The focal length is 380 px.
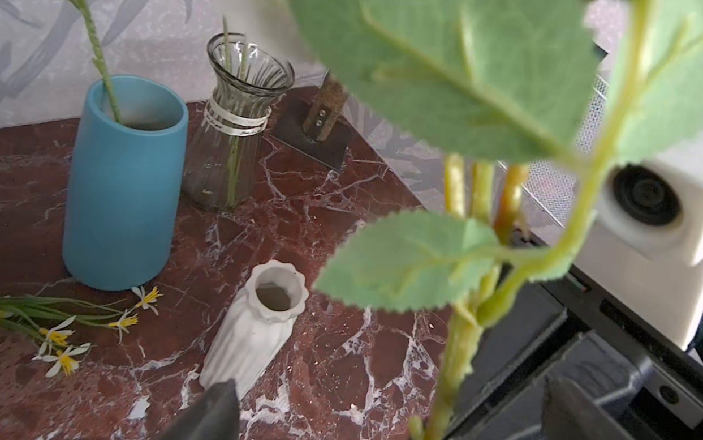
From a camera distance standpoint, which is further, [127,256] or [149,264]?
[149,264]

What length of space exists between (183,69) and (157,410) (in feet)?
1.575

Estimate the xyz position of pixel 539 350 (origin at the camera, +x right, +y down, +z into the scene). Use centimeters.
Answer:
(7.1, 4.5, 14.0)

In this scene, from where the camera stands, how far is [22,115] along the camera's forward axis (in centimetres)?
53.2

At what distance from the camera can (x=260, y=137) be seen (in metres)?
0.505

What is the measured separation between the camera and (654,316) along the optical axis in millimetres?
132

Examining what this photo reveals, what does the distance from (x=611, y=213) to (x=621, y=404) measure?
0.198ft

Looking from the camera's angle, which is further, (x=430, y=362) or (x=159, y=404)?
(x=430, y=362)

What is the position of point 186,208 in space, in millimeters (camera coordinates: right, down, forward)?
(-225, -18, 554)

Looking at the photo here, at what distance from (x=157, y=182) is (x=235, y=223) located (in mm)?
217

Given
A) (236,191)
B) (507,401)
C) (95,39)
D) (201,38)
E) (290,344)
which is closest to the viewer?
(507,401)

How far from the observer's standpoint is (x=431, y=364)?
0.579 m

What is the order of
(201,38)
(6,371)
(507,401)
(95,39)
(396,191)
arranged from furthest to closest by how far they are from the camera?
(396,191), (201,38), (6,371), (95,39), (507,401)

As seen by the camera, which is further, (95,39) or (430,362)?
(430,362)

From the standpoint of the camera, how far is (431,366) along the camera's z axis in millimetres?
577

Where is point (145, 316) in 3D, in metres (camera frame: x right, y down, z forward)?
(-0.223, 0.097, 0.455)

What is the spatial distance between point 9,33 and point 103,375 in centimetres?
37.6

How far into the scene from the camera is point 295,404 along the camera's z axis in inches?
18.45

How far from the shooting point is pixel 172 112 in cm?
36.2

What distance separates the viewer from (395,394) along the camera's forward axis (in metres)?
0.527

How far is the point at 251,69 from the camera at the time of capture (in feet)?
1.582

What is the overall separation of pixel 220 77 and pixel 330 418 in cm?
38.6

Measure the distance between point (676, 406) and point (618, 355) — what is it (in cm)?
2.8
